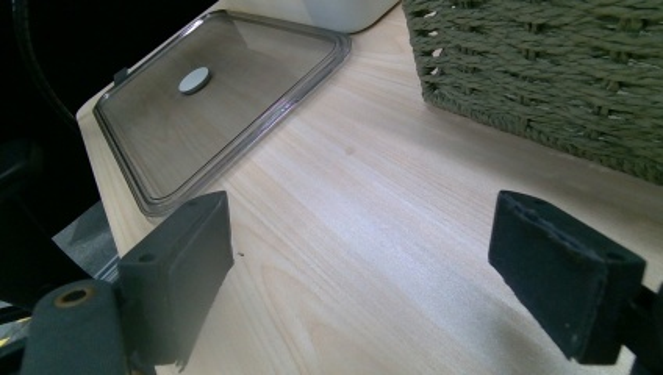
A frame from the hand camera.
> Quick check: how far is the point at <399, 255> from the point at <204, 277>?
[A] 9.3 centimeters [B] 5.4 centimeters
[A]
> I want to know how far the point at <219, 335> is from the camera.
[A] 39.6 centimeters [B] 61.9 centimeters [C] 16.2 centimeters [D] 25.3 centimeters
[C]
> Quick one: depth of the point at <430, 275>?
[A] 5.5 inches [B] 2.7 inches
[A]
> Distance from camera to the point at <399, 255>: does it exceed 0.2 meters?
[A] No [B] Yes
[A]
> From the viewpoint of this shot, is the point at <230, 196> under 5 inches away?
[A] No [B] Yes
[A]
